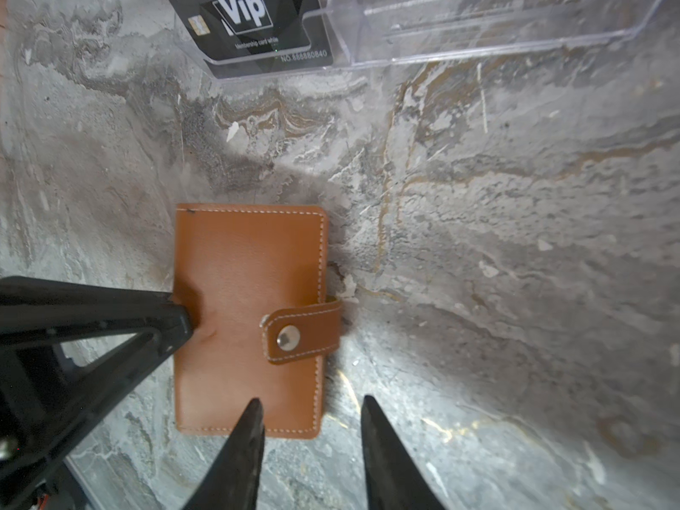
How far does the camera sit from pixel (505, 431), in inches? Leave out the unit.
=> 4.7
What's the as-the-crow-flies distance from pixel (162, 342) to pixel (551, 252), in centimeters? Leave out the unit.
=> 16.0
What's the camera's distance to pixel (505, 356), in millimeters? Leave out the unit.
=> 117
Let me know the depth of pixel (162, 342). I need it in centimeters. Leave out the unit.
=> 12.0
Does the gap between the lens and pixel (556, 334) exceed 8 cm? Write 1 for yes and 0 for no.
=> 1
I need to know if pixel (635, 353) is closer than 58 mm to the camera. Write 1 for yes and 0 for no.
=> 0
